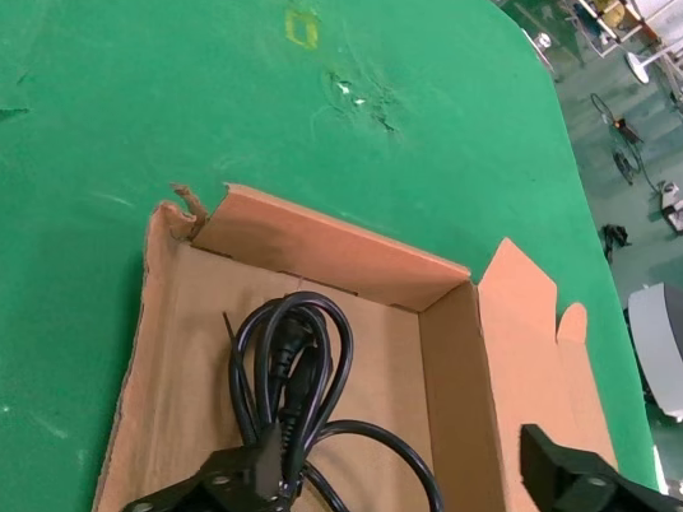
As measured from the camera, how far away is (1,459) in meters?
0.200

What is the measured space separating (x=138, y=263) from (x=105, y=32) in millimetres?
152

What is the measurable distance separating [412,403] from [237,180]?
18.5 cm

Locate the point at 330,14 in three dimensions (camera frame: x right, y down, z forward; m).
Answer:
(-0.010, -0.225, 0.461)

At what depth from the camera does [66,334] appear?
0.230 meters

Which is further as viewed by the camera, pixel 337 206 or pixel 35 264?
pixel 337 206

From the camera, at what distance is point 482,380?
0.309 metres

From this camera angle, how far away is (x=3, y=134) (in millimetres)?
247

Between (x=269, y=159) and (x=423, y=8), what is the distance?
1.198 ft

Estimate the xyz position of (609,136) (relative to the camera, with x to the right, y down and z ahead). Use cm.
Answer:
(191.9, -85.3, 345.0)

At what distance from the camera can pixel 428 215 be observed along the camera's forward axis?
425mm

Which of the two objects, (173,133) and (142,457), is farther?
(173,133)

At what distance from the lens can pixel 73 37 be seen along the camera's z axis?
0.292m

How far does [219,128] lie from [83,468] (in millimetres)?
210

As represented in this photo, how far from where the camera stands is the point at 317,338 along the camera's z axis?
25.4 cm

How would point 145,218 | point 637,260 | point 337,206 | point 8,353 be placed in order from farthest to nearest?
point 637,260 > point 337,206 > point 145,218 > point 8,353

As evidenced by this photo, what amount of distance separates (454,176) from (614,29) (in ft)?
15.530

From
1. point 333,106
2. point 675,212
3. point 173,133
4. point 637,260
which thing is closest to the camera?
point 173,133

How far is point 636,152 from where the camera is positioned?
11.875 ft

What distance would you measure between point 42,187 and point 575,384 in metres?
0.438

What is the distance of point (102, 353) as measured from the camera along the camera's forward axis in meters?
0.235

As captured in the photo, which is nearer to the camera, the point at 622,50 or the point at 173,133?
the point at 173,133

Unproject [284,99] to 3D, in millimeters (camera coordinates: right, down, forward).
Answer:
(-42, -118, 377)
